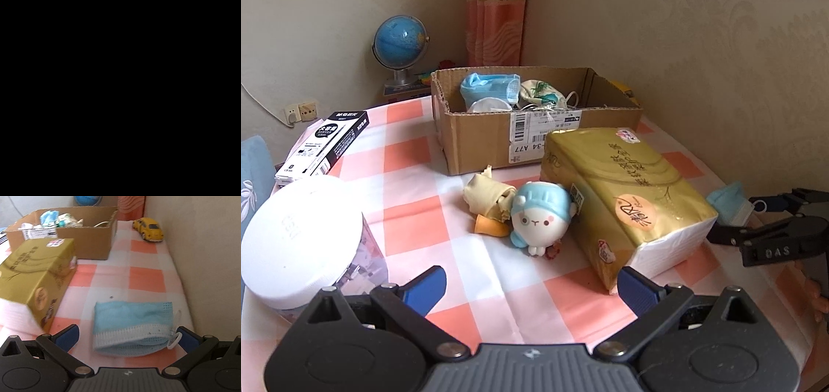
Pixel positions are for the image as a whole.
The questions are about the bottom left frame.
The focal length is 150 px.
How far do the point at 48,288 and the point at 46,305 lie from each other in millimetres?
19

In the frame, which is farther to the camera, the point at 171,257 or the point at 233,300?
the point at 171,257

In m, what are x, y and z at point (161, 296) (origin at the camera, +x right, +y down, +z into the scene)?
(0.058, 0.004, 0.208)

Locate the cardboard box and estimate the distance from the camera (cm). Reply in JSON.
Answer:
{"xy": [84, 241], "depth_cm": 23.9}

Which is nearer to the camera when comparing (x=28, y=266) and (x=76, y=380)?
(x=76, y=380)

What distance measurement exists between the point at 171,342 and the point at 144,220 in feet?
1.002

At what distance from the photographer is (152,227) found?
32.2 centimetres

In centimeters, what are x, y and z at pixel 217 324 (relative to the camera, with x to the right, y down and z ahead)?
(10.0, 3.3, 13.1)

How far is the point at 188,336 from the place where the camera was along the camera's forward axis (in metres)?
0.103

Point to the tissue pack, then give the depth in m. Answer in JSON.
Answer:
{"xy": [30, 278], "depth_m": 0.138}

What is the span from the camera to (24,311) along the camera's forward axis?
0.122 metres

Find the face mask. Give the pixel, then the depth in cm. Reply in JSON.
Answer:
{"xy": [133, 327], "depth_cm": 13.5}

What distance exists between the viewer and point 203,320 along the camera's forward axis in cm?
16.0

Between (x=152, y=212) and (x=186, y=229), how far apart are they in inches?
14.73

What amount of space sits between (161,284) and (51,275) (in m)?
0.156

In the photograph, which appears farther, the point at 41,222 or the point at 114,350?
the point at 41,222

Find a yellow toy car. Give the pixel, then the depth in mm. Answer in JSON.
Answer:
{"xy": [151, 230], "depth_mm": 320}

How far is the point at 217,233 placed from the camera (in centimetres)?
13.5

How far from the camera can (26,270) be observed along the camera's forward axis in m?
0.147

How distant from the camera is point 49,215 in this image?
271mm

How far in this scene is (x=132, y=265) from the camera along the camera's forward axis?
0.258m
